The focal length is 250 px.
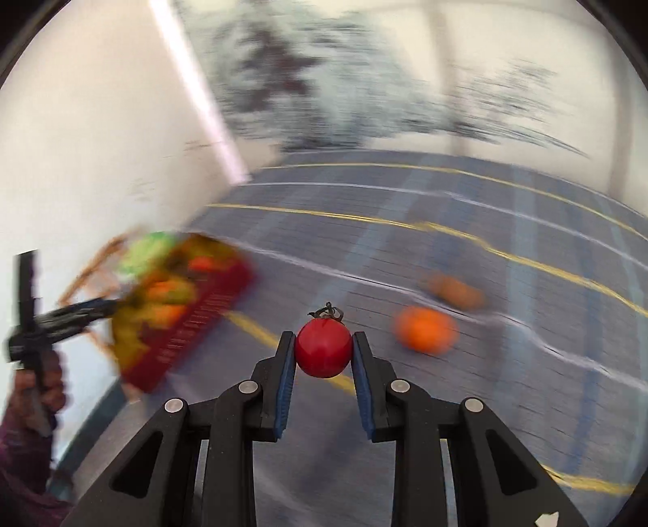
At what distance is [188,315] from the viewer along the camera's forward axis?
0.854 feet

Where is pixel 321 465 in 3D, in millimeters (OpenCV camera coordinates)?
(0, 142, 147)

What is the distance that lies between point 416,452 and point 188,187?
1271 millimetres

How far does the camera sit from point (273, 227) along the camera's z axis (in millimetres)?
423

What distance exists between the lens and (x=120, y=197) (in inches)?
30.63

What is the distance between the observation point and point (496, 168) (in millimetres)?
390

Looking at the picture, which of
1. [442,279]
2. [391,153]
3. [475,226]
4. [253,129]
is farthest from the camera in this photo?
[253,129]

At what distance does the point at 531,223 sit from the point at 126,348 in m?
0.65

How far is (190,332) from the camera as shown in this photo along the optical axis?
26.7 centimetres

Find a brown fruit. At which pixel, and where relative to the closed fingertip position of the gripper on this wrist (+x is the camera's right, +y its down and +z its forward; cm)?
[456,293], offset (12.4, -2.0, 7.7)

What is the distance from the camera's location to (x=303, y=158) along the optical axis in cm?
69.1

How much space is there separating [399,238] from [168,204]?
1091mm

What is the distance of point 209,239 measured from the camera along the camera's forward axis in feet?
1.23

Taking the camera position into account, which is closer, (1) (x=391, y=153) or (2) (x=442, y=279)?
(2) (x=442, y=279)

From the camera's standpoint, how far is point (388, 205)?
0.37 metres

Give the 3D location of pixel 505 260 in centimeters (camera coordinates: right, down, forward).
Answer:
(21.3, -1.9, 23.2)

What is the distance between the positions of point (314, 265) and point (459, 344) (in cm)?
19.8

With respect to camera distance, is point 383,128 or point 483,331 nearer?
point 483,331

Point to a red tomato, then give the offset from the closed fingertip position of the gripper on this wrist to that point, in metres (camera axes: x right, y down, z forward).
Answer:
[324, 352], offset (0.000, -0.004, -0.026)
